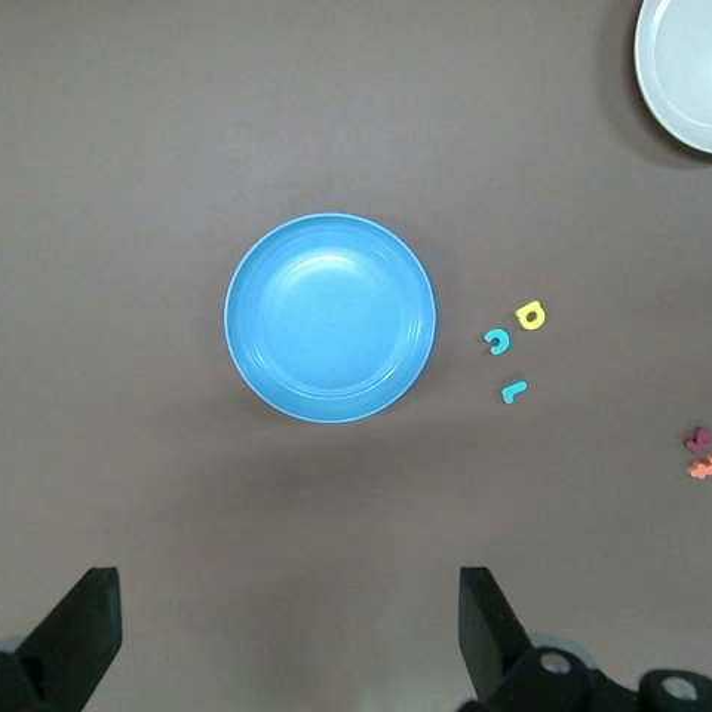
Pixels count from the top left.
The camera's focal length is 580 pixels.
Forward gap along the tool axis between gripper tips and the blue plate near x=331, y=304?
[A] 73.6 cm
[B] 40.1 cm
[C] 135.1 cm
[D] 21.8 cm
[B] 40.1 cm
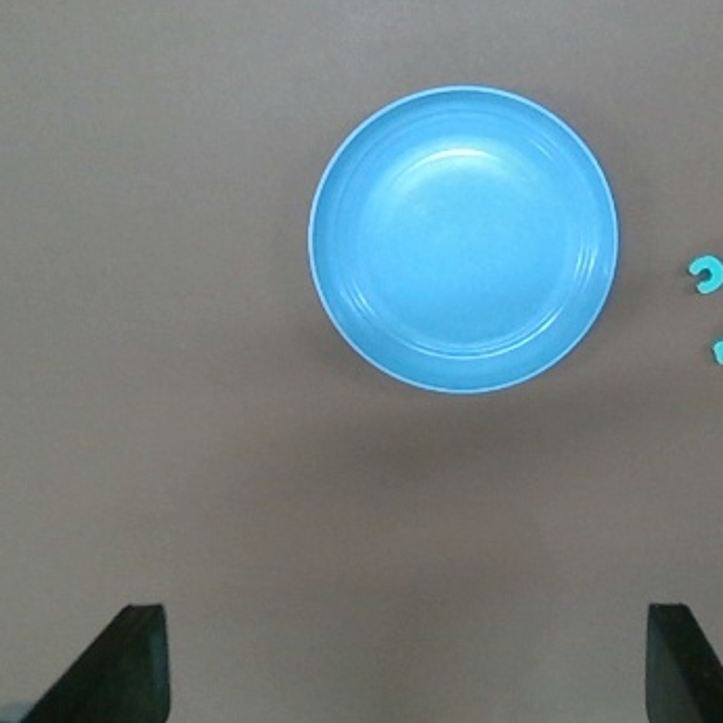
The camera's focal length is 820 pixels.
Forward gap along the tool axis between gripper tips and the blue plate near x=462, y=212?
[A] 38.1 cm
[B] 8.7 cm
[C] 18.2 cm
[A] 38.1 cm
